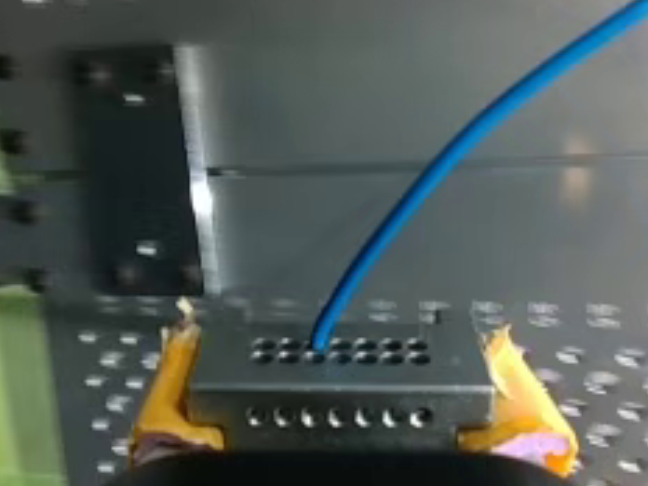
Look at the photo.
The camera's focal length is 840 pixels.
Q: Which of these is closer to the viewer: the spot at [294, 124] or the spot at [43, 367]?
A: Pretty sure it's the spot at [294, 124].
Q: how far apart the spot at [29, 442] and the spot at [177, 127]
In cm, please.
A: It comes to 16.8 cm.
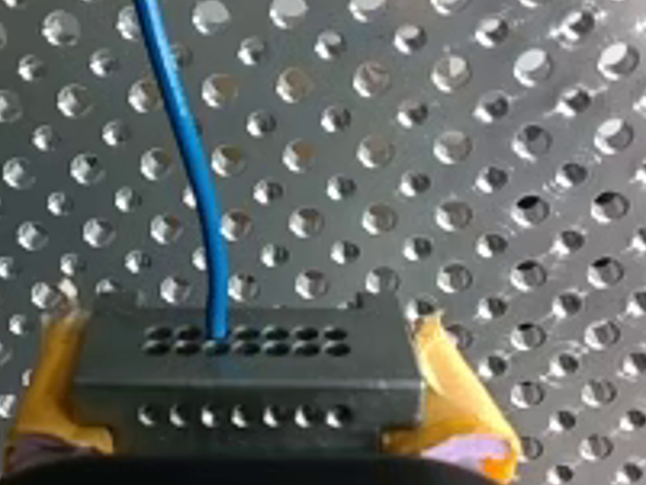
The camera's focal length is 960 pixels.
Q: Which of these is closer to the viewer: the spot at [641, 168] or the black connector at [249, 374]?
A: Pretty sure it's the black connector at [249, 374].
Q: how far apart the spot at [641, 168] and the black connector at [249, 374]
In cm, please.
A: It comes to 18.0 cm.
